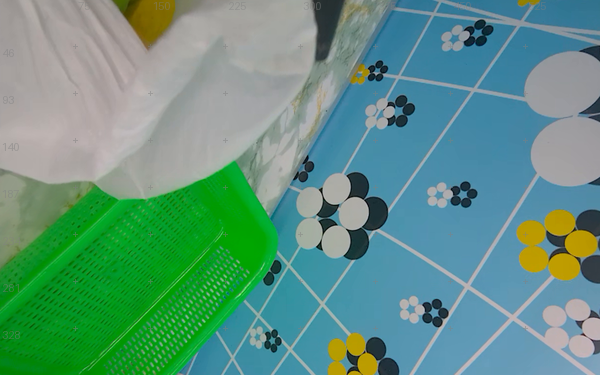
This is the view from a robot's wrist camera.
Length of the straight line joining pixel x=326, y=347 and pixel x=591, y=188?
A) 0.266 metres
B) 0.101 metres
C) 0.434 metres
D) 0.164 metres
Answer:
C) 0.434 metres
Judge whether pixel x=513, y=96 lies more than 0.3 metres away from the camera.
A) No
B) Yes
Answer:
B) Yes
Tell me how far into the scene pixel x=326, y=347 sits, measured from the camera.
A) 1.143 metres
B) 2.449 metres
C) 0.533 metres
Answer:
C) 0.533 metres
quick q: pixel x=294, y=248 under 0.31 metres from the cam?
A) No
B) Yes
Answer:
A) No
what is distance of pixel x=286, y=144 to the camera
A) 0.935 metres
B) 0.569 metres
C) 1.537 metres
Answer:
B) 0.569 metres
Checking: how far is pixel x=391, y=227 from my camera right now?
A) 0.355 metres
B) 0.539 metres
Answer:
B) 0.539 metres
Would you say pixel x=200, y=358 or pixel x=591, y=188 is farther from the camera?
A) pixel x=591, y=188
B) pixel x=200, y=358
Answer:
B) pixel x=200, y=358
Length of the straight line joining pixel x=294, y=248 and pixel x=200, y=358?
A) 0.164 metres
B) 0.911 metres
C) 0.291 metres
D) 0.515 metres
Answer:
C) 0.291 metres
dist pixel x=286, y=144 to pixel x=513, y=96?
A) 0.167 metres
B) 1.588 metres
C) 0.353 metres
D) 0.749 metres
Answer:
C) 0.353 metres
